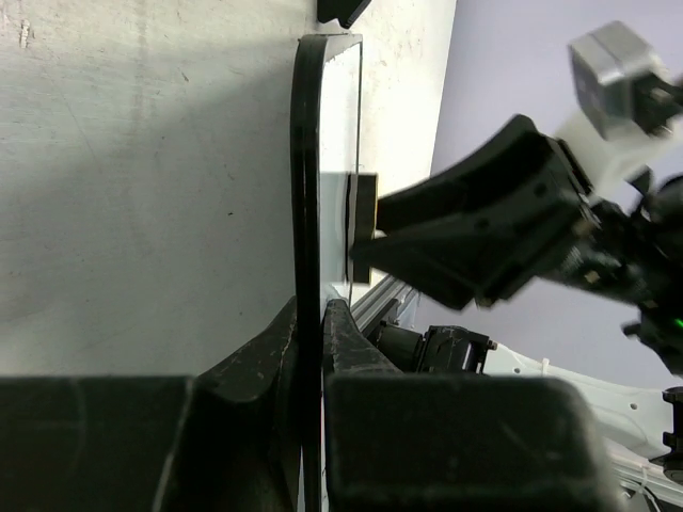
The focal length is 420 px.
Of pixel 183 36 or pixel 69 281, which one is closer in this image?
pixel 69 281

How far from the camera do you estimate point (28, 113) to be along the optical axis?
128 mm

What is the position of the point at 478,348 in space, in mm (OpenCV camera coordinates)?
(177, 108, 511)

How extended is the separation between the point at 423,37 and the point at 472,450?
56.6 centimetres

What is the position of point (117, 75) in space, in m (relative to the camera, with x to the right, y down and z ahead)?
(-0.080, -0.068, 0.153)

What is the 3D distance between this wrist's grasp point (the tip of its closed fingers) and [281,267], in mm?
155

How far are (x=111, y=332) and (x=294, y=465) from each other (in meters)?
0.118

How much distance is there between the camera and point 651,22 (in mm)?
594

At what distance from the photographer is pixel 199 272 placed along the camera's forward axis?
21.9 cm

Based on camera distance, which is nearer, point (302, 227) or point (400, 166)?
point (302, 227)

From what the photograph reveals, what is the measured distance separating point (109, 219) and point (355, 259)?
0.136 meters

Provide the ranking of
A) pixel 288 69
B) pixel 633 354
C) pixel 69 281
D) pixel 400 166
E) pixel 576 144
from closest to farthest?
1. pixel 69 281
2. pixel 576 144
3. pixel 288 69
4. pixel 400 166
5. pixel 633 354

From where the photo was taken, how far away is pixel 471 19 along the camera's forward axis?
26.50 inches

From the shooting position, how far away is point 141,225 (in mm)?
178

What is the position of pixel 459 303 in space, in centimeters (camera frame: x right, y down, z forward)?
(7.9, 2.7, 26.3)

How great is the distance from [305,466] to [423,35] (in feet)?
1.719

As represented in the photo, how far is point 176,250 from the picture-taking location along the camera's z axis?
20.1 centimetres

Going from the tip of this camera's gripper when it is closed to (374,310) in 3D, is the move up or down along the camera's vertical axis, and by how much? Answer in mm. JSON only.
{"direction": "down", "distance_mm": 53}

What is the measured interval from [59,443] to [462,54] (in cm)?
78.5

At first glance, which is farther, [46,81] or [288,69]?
[288,69]

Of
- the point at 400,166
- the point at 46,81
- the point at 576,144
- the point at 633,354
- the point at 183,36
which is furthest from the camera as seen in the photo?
the point at 633,354

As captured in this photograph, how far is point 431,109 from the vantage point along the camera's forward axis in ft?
2.067

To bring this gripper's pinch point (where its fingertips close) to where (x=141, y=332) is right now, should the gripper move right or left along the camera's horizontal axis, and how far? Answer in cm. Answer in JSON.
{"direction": "left", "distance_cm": 8.2}

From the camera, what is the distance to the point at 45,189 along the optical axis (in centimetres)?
13.8

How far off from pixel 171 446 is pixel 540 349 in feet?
2.796

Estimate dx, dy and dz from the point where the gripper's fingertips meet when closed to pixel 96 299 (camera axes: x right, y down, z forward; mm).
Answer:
(-89, -1, 15)

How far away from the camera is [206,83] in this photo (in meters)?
0.195
